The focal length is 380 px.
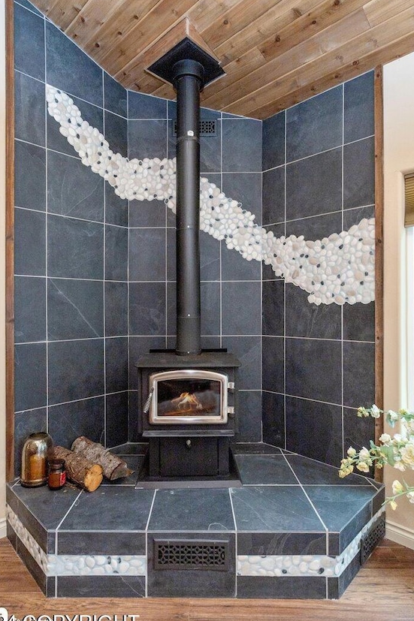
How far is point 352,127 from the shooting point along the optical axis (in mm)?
2204

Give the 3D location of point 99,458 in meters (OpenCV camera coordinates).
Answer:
(-0.59, 0.80, 2.08)

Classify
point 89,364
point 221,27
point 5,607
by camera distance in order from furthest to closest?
point 89,364 > point 221,27 > point 5,607

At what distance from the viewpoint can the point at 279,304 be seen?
2610 millimetres

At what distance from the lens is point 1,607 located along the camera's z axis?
60.0 inches

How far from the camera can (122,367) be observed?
8.45 feet

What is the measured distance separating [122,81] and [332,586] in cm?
300

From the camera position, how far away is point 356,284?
2.24 m

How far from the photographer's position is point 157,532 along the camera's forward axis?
5.37 ft

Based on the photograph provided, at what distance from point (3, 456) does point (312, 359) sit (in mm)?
1840

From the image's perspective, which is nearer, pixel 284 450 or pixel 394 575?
pixel 394 575

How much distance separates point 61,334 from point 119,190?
1.04 metres

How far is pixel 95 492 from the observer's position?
1929 mm

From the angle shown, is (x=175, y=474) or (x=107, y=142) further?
(x=107, y=142)

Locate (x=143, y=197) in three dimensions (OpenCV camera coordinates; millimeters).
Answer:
(-445, -786, 2591)

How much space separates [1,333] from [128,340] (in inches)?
34.5

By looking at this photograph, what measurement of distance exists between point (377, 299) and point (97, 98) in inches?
82.4

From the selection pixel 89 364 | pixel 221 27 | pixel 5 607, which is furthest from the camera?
pixel 89 364

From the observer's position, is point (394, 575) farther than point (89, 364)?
No

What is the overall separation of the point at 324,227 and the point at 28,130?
1800mm

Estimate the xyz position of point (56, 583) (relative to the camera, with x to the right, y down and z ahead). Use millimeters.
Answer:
(-626, 1132, 1606)

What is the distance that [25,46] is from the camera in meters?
1.93

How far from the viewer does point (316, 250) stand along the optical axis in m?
2.41
